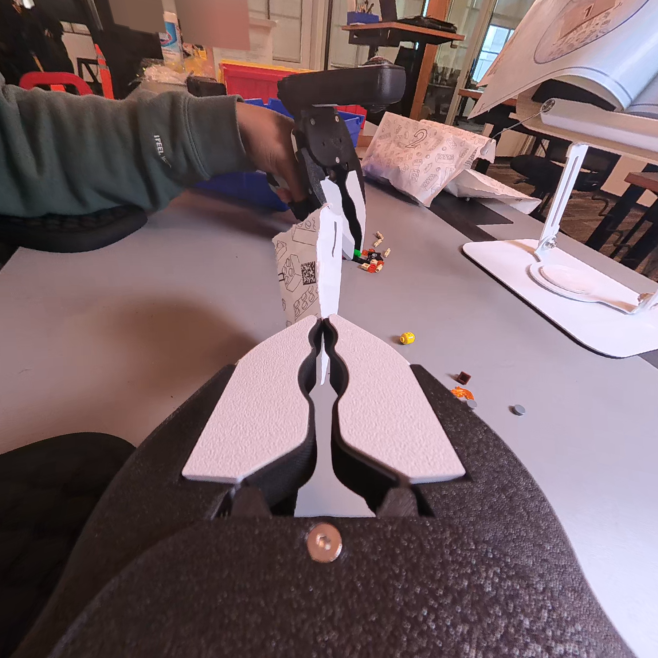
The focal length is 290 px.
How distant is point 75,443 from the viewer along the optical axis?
0.15 meters

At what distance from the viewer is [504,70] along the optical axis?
1.087 ft

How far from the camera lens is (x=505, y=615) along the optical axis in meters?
0.04

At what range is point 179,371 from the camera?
210 mm

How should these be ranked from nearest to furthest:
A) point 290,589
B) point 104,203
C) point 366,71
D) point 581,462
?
point 290,589, point 581,462, point 366,71, point 104,203

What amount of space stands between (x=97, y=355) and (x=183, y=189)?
241mm

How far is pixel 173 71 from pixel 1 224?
1405 millimetres

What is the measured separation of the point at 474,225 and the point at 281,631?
0.56m

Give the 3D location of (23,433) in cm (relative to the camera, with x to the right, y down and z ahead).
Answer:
(-17.7, 6.1, 16.5)

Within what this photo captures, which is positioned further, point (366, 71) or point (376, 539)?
point (366, 71)

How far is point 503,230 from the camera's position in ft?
1.62

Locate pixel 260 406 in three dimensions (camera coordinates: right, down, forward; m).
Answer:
(-0.019, 0.021, 0.080)

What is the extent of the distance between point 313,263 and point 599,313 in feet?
1.17

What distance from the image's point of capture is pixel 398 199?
55.5cm

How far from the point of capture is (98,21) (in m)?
1.91

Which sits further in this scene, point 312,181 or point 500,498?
point 312,181

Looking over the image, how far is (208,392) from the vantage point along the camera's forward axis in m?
0.08

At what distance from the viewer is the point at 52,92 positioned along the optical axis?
11.50 inches

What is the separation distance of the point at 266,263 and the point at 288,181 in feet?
0.30

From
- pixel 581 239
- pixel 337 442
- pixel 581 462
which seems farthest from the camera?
pixel 581 239

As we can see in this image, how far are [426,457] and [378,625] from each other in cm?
3.4

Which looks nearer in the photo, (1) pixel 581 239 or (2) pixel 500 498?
(2) pixel 500 498

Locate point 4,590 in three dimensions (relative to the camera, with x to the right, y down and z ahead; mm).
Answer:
(-121, 97, 105)
